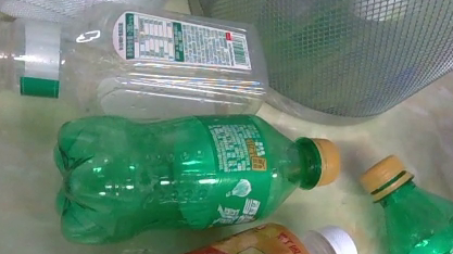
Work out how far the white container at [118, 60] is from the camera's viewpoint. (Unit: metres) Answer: Somewhere near 0.217 m.
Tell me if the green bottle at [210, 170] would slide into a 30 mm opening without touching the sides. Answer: no
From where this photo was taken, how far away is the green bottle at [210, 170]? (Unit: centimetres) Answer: Somewhere near 20.3 cm.
